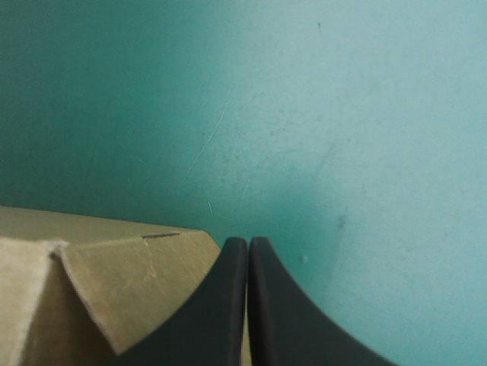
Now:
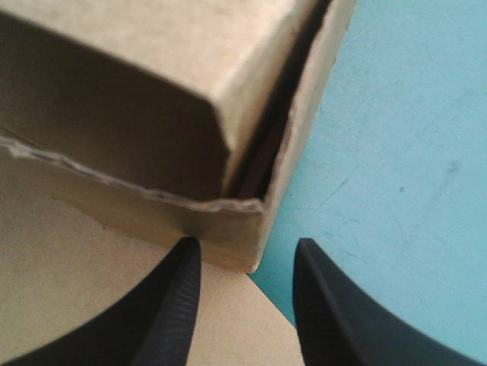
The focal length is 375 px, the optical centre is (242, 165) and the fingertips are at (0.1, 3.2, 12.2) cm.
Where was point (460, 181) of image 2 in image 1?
[351, 233]
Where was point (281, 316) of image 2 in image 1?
out of view
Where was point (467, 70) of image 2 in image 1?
[327, 122]
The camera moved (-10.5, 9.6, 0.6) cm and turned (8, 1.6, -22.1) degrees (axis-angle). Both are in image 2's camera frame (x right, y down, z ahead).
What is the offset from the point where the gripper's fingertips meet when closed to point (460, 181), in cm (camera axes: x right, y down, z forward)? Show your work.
In image 1: (351, 233)
Lens distortion: small
Without the rotation = (351, 233) rotated by (-8, -1.6, 22.1) degrees = (299, 323)
Shift in x = 299 - 460 = -161 px
Pixels from centre = 299 - 242 = 57 px
Depth = (focal length * move right - pixels from centre * move ahead) / shift = (375 * (-10.5) - 57 * 0.6) / (-161) = (-3937.5 - 34.2) / (-161) = -3971.7 / (-161) = 24.7 cm
Right of the camera: about 14.2 cm
Down from the camera: about 1.1 cm
Offset = (right, down, depth) - fingertips = (14.2, 1.1, 24.7) - (0.1, 3.2, 12.2) = (14.1, -2.1, 12.5) cm
If I closed now, would that point be between the fingertips? no
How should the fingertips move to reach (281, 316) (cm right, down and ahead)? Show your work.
In image 1: out of view, so can't triangulate
Depth by eye: about 21.8 cm
Right of the camera = (x - centre x) * depth / focal length = (281 - 242) * 21.8 / 375 = 2.3 cm
Down from the camera = (y - centre y) * depth / focal length = (316 - 165) * 21.8 / 375 = 8.8 cm
Offset = (right, down, depth) - fingertips = (2.3, 8.8, 21.8) - (0.1, 3.2, 12.2) = (2.2, 5.6, 9.6) cm
If I closed now, would that point be between the fingertips? no
